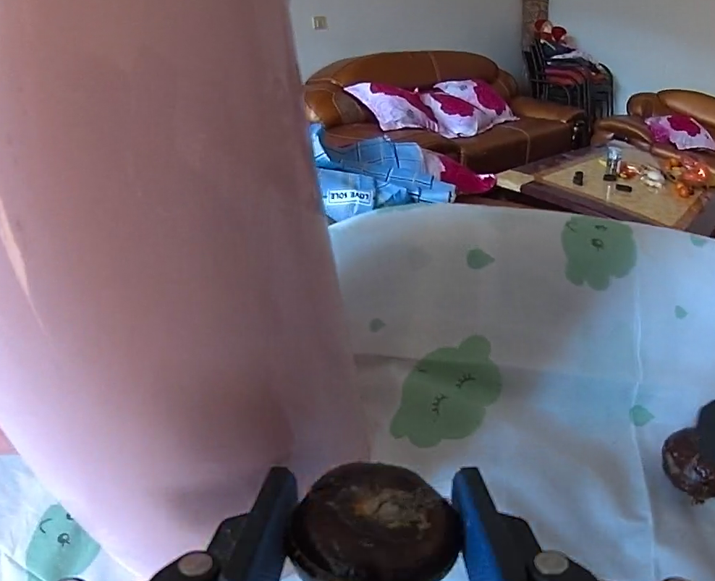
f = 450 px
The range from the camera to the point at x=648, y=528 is 0.133 meters.
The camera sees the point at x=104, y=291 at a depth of 0.082 meters.
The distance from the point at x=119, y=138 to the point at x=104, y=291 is 0.031 meters.
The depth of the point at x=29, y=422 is 0.095 meters.
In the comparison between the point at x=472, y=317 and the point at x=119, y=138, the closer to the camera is the point at x=119, y=138.
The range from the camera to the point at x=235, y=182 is 0.094 meters.
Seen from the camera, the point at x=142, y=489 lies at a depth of 0.106 meters.
